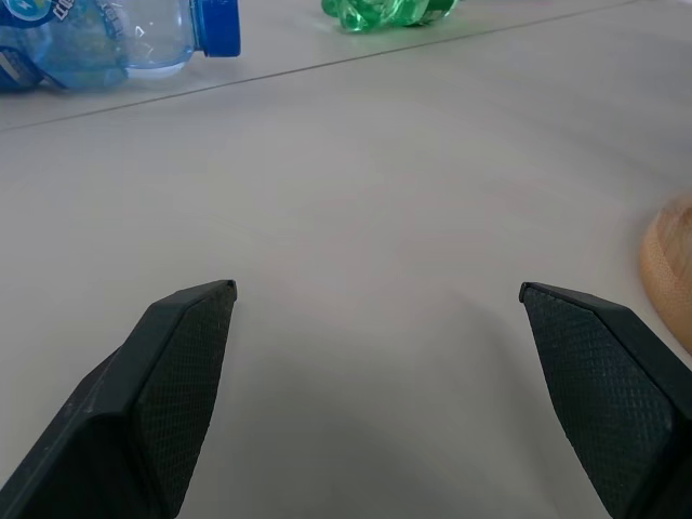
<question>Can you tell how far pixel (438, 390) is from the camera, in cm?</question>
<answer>10.2cm.</answer>
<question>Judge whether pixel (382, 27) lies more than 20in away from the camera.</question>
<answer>no</answer>
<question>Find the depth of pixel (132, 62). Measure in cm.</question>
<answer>21.2cm, roughly.</answer>
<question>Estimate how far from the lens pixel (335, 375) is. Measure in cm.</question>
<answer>Close to 10.3cm.</answer>
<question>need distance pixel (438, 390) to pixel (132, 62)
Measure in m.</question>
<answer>0.213m</answer>
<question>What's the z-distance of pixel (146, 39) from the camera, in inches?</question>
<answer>Close to 8.3in.</answer>
